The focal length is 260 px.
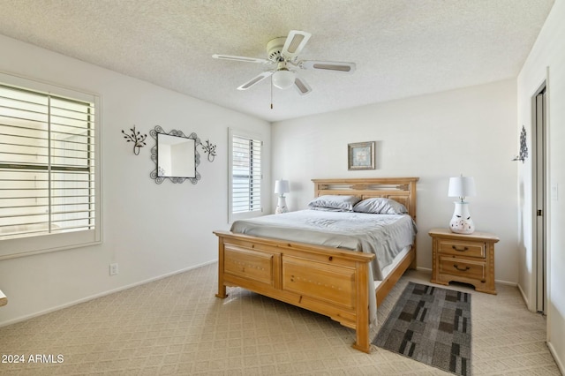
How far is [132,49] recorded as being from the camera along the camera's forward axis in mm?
2666

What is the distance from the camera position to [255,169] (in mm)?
5332

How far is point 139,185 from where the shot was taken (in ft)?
11.3

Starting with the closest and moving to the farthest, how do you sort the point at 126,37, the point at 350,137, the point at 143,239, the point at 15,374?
the point at 15,374 → the point at 126,37 → the point at 143,239 → the point at 350,137

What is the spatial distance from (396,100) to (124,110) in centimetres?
391

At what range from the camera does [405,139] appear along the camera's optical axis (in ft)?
13.6

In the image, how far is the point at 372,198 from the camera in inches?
164

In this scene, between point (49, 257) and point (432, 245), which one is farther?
point (432, 245)

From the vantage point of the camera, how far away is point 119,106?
3.23 meters

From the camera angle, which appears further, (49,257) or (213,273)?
(213,273)

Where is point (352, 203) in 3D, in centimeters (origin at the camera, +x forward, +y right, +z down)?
(411, 109, 24)

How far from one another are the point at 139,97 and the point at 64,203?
1548 millimetres

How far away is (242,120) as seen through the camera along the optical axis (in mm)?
4984

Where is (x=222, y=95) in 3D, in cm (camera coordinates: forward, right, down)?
(399, -90, -139)

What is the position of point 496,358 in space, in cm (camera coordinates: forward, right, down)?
(195, 158, 126)

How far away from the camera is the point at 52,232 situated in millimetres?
2676

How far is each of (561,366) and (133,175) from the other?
4.33 metres

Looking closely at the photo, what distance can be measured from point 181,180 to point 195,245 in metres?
1.06

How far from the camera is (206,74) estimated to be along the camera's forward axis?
3.24 meters

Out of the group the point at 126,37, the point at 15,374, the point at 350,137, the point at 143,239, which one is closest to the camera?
the point at 15,374

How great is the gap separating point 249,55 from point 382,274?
100 inches

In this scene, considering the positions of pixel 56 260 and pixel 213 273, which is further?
pixel 213 273

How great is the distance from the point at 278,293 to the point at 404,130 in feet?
10.4
